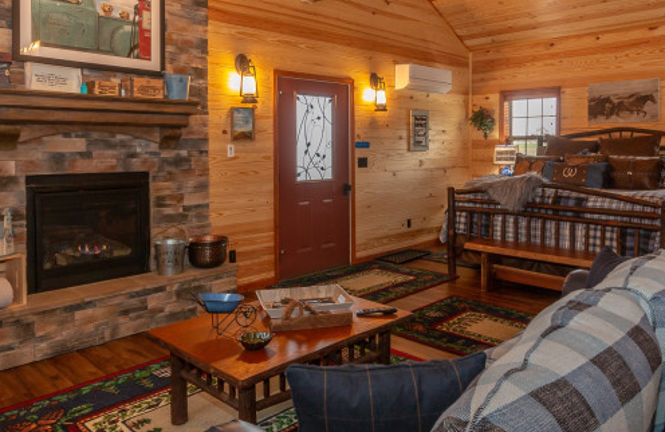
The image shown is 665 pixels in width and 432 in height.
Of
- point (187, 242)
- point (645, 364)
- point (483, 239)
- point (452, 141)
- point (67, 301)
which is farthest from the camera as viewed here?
point (452, 141)

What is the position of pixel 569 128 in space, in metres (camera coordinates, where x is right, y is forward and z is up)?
(2.95, 7.01, 1.10)

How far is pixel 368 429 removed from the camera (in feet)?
3.58

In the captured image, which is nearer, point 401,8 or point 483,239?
point 483,239

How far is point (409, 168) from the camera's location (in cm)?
693

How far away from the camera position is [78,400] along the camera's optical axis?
289cm

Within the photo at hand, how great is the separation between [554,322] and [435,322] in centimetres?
320

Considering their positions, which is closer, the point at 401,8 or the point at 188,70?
the point at 188,70

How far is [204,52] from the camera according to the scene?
4.52 m

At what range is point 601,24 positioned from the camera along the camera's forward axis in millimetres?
6462

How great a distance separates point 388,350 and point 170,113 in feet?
7.75

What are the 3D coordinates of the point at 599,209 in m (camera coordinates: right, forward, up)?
(2.14, 4.52, 0.05)

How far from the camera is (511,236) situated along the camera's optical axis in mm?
5143

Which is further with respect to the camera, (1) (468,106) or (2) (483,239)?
(1) (468,106)

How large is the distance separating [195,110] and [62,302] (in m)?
1.65

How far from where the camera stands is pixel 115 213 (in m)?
4.06

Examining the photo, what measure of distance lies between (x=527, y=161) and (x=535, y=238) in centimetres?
148

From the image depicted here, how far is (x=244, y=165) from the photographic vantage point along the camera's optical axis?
5030 mm

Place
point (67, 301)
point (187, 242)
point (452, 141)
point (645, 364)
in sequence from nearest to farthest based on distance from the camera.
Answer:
point (645, 364)
point (67, 301)
point (187, 242)
point (452, 141)

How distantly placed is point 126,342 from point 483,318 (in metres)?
2.60

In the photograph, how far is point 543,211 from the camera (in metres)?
4.92

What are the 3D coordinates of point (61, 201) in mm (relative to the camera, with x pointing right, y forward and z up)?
(-1871, 3738, 98)

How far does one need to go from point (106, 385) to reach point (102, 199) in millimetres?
1444
